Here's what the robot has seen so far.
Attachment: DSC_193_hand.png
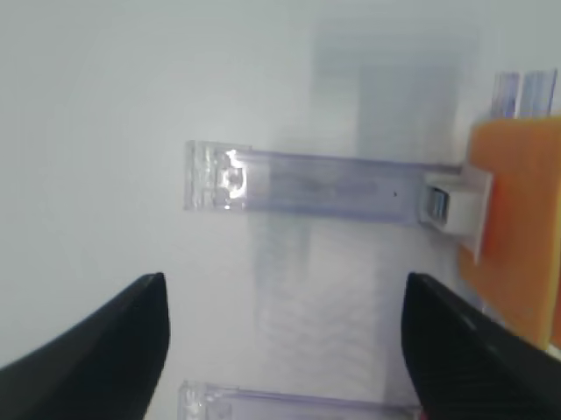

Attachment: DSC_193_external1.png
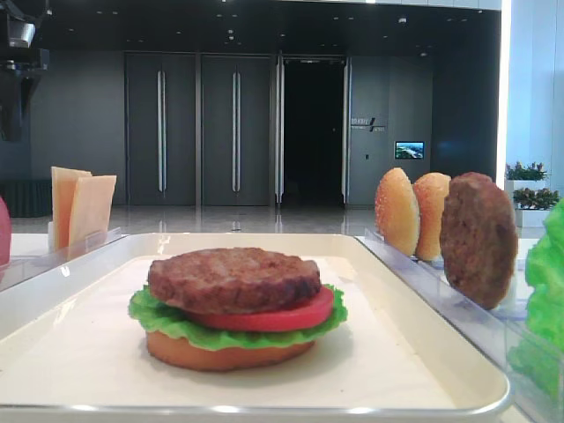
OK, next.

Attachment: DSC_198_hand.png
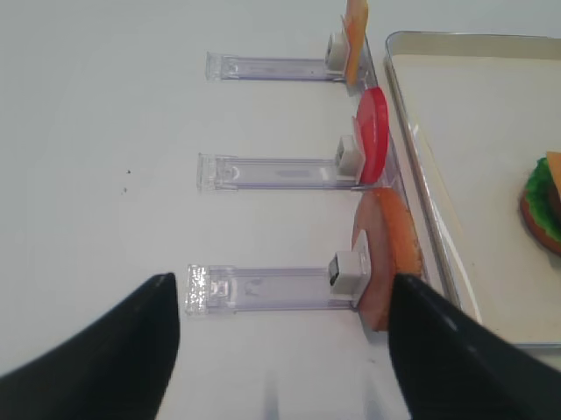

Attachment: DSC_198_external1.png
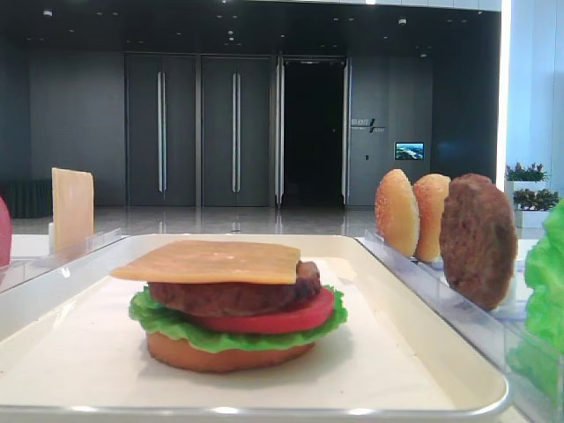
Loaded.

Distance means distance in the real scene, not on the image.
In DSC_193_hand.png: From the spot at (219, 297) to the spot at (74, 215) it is 10.0 cm.
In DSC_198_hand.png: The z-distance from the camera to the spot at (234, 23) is 53.7 cm.
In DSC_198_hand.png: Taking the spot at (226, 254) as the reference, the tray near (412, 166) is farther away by 6.6 cm.
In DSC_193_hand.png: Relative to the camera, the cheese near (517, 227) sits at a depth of 17.1 cm.
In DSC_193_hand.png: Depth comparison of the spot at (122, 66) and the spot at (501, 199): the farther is the spot at (122, 66).
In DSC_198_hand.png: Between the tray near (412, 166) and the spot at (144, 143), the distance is 26.0 cm.
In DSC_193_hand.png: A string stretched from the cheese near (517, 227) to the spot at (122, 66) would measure 21.3 cm.
